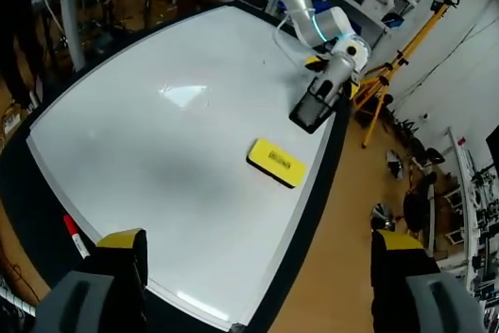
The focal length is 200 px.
Operator: Work out how long the eraser is. Use cm. Return JSON.
Robot: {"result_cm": 11.7}
Operator: Depth estimate for the eraser, please. Use cm. Return JSON.
Robot: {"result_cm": 36.6}
